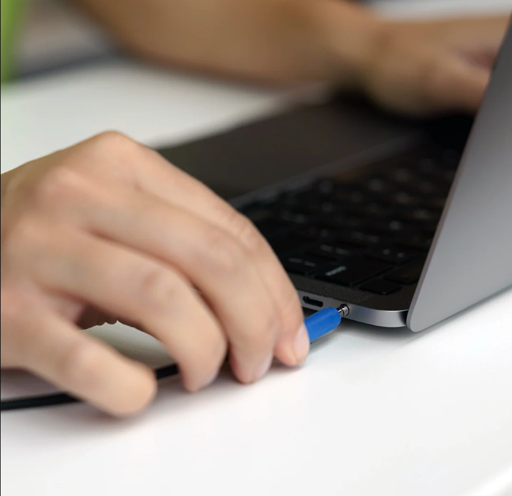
From the image, estimate how long the black key at pixel column 353, row 271 really is. I'd put the black key at pixel column 353, row 271 at 0.032 meters.
How wide should I open the fingers to get around the blue plug at pixel column 324, row 321? The blue plug at pixel column 324, row 321: about 0.009 meters.
whats closer to the camera the laptop keyboard at pixel column 361, row 222 or the black key at pixel column 353, row 271 The black key is closest.
What's the camera depth reading for the blue plug at pixel column 324, row 321? About 0.395 meters from the camera.
